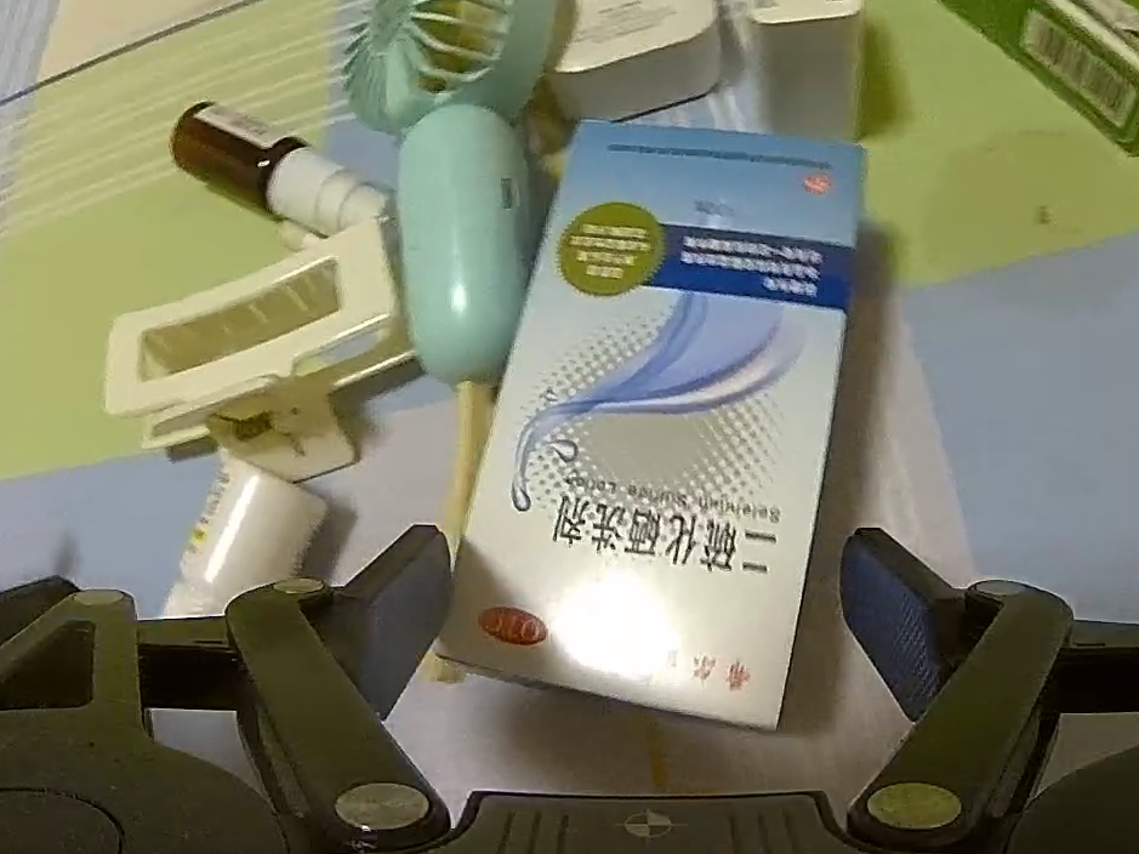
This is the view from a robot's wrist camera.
(1) Teleop here, how wide is the blue-white box at x=662, y=411 so I can set the jaws?
[A] 3.6 centimetres [B] 6.4 centimetres
Solution: B
(2) Measure the straight-line distance from the blue-white box at x=662, y=411 to the fan at x=456, y=120.
[A] 9.3 centimetres [B] 5.5 centimetres [C] 15.7 centimetres
Solution: A
(3) The fan at x=456, y=120 or the blue-white box at x=662, y=411: which one is nearer the camera?
[A] the blue-white box [B] the fan
Solution: A
